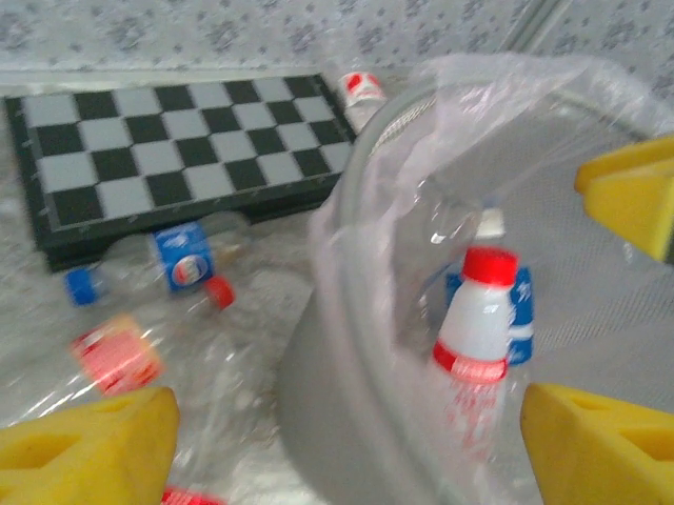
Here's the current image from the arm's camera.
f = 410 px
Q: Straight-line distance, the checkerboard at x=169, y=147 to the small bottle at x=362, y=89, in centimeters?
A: 25.3 cm
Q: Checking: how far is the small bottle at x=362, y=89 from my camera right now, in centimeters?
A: 53.3 cm
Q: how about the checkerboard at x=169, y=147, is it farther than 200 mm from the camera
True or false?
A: true
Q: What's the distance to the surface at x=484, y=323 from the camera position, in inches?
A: 9.4 in
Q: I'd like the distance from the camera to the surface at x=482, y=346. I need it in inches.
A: 9.4 in
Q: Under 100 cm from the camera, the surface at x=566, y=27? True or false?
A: true
